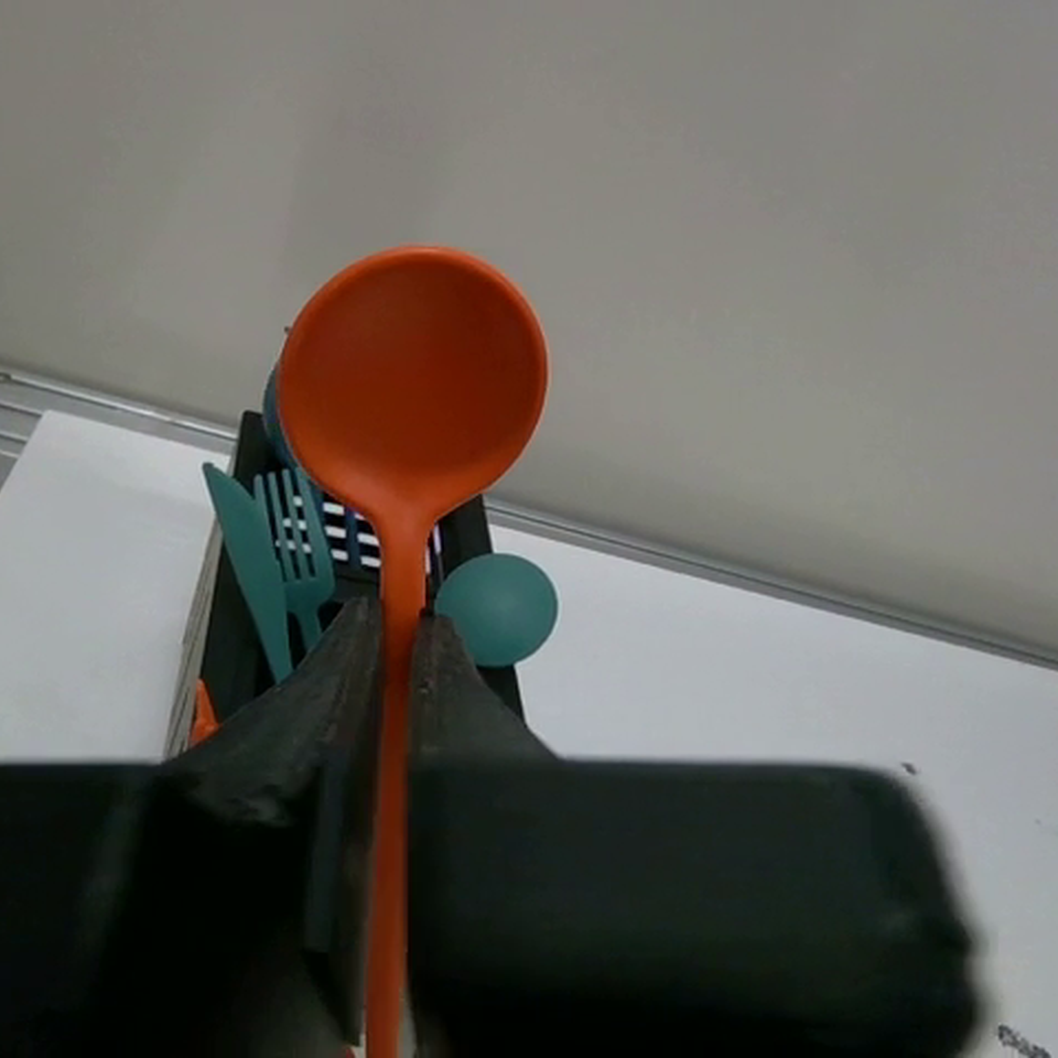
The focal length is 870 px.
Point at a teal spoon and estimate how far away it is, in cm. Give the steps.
Pixel: (497, 611)
Edges: (468, 561), (535, 651)
Size in pixels = √((535 - 468)² + (651 - 561)²) = 112 px
True size ≈ 3.9 cm
Distance = focal length × true size / size in pixels = 870 × 3.9 / 112 = 30.3 cm
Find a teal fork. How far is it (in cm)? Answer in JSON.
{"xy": [296, 549], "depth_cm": 28.6}
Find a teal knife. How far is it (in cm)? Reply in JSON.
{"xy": [245, 563], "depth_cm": 26.1}
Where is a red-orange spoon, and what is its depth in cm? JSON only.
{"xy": [413, 384], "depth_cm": 13.5}
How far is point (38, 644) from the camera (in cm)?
39.5
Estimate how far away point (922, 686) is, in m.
0.636
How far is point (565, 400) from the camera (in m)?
0.596
